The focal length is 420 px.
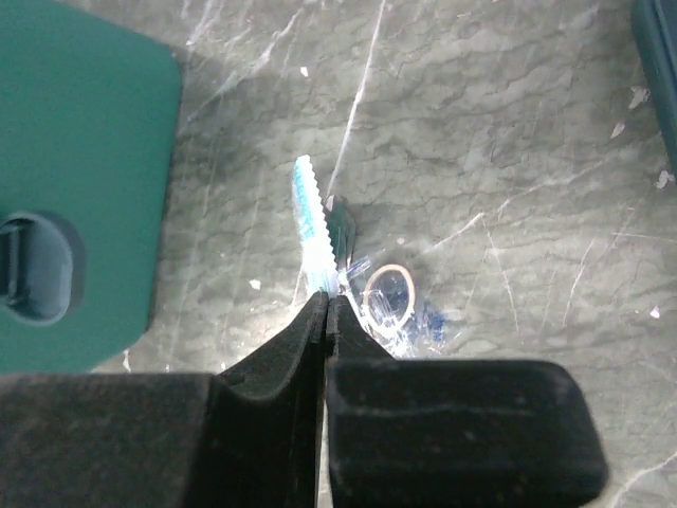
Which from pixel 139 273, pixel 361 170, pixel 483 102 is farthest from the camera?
pixel 139 273

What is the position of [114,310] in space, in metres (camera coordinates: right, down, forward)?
(-0.142, 0.037, 0.254)

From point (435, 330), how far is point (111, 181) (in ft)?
0.639

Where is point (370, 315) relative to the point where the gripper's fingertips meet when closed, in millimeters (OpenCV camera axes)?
(18, 22, 100)

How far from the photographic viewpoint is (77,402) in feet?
0.107

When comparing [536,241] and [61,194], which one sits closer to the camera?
[61,194]

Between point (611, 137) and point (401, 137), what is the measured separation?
10.1 centimetres

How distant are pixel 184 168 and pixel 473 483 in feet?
0.878

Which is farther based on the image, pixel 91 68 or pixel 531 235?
pixel 531 235

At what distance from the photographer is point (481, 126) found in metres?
0.211

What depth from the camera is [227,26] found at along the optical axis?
0.770 feet

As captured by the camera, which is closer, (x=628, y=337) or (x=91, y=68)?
(x=91, y=68)

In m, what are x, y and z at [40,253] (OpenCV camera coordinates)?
(-0.126, 0.001, 0.169)

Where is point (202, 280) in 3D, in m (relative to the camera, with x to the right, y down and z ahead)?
(-0.096, 0.020, 0.278)

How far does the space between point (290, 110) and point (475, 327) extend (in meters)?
0.162

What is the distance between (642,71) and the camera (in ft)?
0.617

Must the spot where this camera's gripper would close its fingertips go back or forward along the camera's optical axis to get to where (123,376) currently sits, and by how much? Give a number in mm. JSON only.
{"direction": "back", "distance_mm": 115}

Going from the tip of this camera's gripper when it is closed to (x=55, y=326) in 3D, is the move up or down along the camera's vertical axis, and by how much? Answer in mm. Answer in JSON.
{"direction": "down", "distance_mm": 22}

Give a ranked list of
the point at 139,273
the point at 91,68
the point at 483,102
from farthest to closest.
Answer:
the point at 139,273 > the point at 483,102 > the point at 91,68

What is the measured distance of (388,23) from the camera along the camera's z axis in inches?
8.35

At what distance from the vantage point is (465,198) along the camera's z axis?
22.1 cm

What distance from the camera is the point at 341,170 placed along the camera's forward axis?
0.236 m

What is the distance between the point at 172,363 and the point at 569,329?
10.24 inches

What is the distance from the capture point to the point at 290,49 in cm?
22.8

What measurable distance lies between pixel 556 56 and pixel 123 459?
0.752 feet

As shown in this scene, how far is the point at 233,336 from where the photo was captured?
28.1cm

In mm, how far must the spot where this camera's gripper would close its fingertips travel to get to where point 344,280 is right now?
99
